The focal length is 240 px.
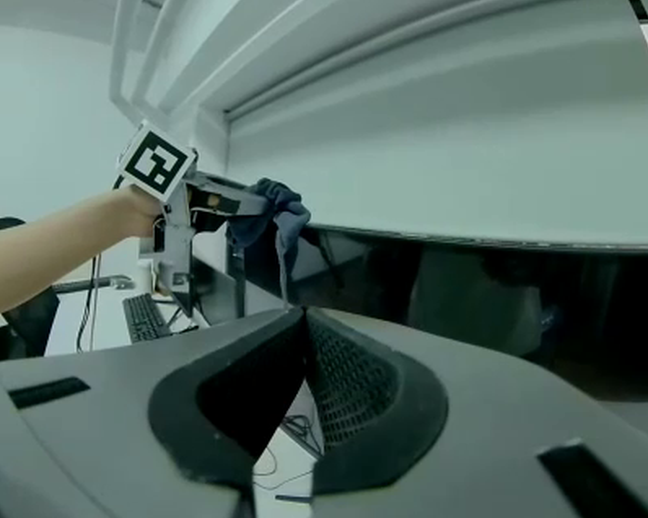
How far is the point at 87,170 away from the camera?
129.3 centimetres

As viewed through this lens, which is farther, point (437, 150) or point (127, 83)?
point (127, 83)

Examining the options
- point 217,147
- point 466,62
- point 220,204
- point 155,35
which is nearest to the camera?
point 220,204

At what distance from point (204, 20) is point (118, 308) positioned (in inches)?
55.37

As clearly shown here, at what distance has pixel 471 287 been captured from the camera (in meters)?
0.180

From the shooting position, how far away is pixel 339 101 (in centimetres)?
73.2

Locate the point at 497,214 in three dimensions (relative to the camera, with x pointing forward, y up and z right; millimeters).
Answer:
(492, 80, 392)

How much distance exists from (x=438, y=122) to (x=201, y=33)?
1192mm

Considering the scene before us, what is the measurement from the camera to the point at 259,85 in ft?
3.025

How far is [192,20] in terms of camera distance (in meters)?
0.683

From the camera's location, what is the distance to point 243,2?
22.41 inches

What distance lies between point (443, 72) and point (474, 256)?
60.7 centimetres

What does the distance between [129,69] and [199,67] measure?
3.555 feet

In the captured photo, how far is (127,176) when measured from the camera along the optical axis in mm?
203

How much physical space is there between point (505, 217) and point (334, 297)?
455 millimetres

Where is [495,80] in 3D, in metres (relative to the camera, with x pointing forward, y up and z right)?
(0.415, 0.388, 0.423)

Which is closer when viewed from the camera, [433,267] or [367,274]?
[433,267]

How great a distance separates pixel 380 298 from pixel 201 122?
1462 millimetres

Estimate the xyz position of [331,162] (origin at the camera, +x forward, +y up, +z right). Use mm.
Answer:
(797, 329, 28)

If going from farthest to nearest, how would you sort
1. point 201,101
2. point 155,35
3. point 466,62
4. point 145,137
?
1. point 201,101
2. point 155,35
3. point 466,62
4. point 145,137

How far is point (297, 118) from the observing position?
0.886m

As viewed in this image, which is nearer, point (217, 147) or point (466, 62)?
point (466, 62)

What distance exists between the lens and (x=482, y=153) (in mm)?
485
